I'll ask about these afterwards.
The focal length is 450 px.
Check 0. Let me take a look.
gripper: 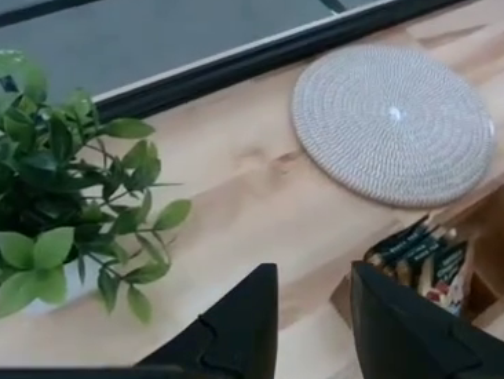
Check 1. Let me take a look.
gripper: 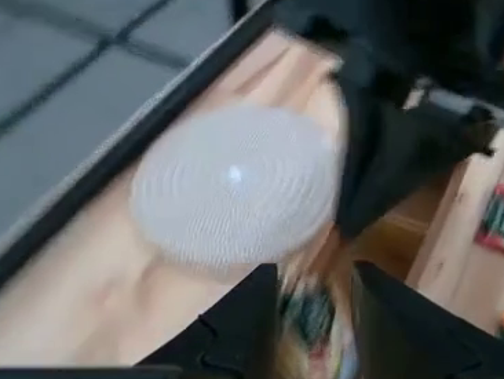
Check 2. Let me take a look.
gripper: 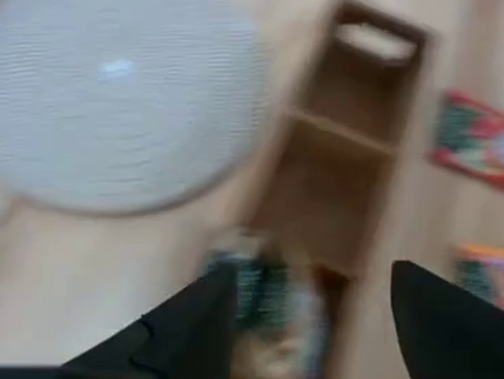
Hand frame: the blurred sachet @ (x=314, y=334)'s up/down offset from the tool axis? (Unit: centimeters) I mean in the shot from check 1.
10.5 down
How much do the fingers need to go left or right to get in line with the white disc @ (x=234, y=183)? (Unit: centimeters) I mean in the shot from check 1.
5.0 to the left
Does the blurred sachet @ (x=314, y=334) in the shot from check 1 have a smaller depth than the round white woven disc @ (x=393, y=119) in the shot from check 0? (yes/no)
Yes.
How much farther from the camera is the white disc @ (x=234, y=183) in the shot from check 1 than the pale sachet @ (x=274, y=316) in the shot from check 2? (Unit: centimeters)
23.0
